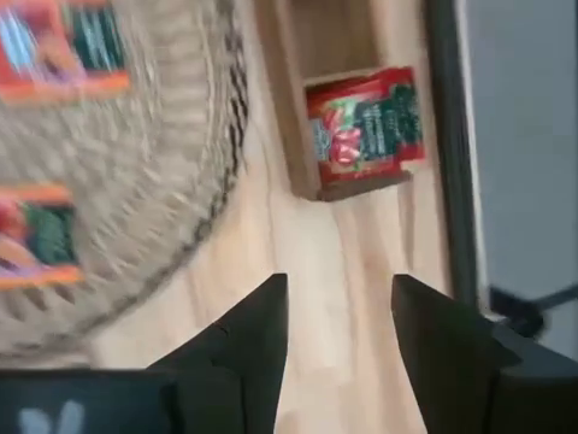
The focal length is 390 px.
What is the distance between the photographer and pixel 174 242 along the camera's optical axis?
0.290 m

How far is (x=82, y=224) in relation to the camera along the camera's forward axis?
0.884 ft

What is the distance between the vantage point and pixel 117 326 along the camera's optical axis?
289mm

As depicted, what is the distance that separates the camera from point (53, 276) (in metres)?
0.265

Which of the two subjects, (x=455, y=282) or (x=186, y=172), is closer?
(x=186, y=172)

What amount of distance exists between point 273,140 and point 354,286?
146 mm

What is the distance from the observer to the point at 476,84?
1298mm

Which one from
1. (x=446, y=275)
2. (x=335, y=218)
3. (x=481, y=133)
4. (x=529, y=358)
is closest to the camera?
(x=529, y=358)

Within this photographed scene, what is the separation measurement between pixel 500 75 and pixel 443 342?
1522 mm

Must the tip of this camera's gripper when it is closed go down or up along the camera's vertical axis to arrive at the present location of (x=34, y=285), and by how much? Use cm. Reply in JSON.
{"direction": "down", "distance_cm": 2.6}

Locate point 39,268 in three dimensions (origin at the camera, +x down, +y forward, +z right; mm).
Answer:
(34, 261, -164)

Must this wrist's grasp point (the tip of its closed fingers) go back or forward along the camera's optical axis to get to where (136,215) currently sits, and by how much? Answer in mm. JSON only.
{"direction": "forward", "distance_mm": 172}

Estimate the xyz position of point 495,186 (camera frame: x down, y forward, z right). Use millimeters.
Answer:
(-110, 1371, 742)

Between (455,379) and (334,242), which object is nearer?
(455,379)

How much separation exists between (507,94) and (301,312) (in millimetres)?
1359

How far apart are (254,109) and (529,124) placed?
143.4cm

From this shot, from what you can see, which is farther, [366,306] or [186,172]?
[366,306]

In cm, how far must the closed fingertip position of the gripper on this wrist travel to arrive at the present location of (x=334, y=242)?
23.0

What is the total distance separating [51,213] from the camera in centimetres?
26.0

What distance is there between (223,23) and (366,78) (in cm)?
11.1

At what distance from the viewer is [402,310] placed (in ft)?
0.314

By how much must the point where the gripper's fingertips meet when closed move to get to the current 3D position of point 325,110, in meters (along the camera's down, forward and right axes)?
(-0.095, 0.170, 0.012)

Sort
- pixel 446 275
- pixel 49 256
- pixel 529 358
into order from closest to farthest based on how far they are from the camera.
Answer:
pixel 529 358, pixel 49 256, pixel 446 275

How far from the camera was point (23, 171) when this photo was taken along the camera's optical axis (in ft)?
0.838

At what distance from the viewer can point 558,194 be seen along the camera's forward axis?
146.9cm

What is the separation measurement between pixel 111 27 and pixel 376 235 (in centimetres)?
25.7

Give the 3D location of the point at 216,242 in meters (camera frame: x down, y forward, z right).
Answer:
(0.020, 0.305, -0.056)
